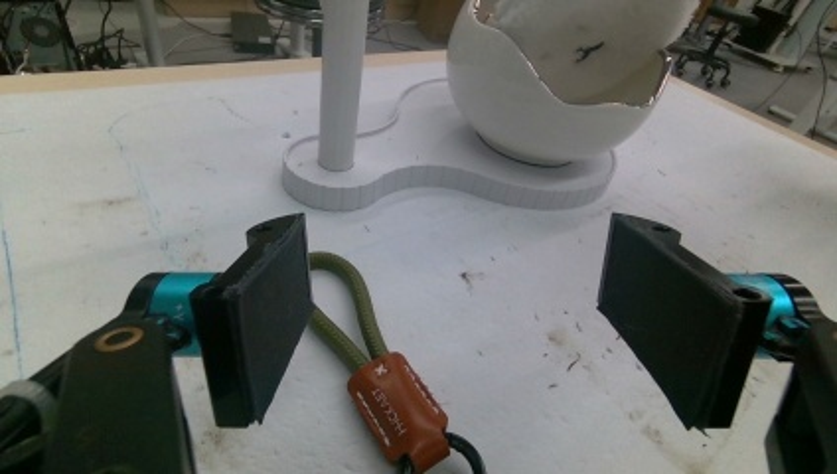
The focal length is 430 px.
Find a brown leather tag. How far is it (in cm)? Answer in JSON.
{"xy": [401, 413], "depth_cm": 14.4}
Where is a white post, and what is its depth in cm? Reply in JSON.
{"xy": [336, 107], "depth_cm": 22.1}
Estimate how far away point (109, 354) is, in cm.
6.0
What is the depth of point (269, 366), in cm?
8.2
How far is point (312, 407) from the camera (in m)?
0.15
